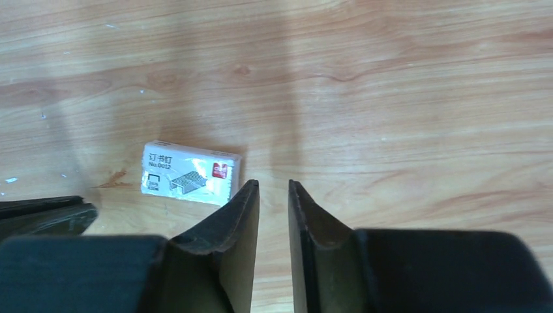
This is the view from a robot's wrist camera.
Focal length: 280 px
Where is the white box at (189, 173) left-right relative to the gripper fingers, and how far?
Close to 43 millimetres to the left.
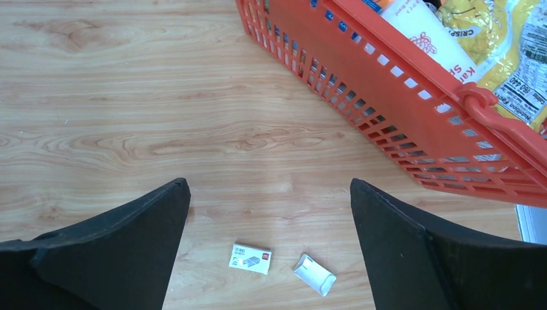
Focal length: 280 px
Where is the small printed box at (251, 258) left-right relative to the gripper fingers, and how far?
Close to 20 millimetres to the left.
